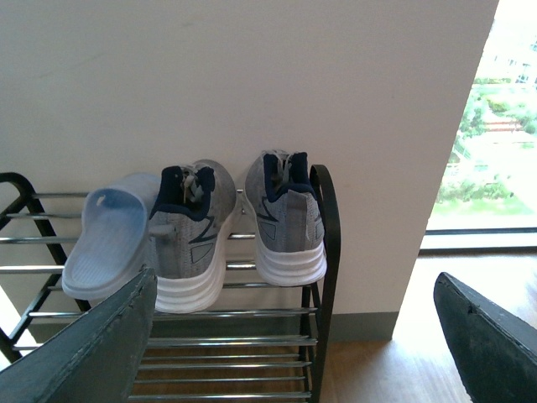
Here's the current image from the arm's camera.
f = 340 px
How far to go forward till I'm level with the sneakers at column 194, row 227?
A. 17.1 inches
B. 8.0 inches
B
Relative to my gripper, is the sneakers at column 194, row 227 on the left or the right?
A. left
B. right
A
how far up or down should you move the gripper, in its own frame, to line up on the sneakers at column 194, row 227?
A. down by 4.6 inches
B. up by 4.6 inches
A
